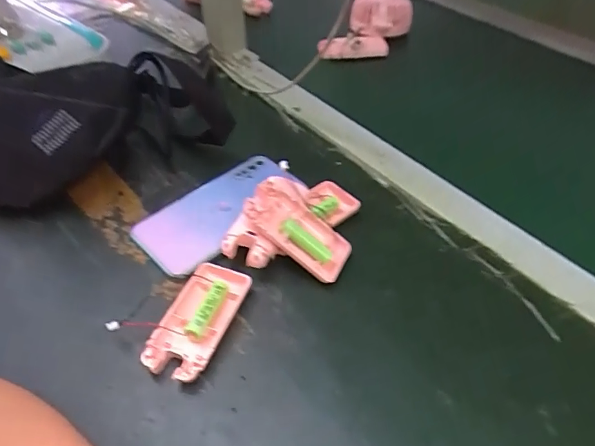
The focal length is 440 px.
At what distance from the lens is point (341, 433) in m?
0.292

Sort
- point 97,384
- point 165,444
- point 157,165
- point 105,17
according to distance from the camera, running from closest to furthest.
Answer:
point 165,444, point 97,384, point 157,165, point 105,17

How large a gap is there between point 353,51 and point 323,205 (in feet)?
1.239

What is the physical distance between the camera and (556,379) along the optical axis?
31.2 cm

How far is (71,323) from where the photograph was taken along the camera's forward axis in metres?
0.349

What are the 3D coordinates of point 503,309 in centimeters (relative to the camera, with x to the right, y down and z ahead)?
(16.5, 6.9, 35.5)

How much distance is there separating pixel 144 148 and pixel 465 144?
531mm

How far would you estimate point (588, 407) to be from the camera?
0.301 metres

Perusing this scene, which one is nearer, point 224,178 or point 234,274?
point 234,274

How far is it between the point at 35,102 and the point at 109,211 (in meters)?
0.130

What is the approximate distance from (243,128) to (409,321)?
11.91 inches

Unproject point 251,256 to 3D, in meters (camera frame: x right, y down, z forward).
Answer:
(-0.037, 0.027, 0.359)

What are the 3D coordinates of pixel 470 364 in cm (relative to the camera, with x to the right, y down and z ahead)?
(12.6, 10.3, 32.4)

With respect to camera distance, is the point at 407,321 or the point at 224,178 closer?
the point at 407,321

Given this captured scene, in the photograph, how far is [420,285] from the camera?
370 millimetres

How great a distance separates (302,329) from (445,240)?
0.161m

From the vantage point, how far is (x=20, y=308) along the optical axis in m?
0.362

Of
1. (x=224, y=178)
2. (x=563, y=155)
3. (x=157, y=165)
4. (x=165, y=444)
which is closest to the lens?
(x=165, y=444)

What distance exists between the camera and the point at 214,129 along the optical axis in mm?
461

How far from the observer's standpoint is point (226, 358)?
325 mm

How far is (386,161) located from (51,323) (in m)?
0.348

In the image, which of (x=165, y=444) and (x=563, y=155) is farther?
(x=563, y=155)

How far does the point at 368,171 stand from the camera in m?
0.462
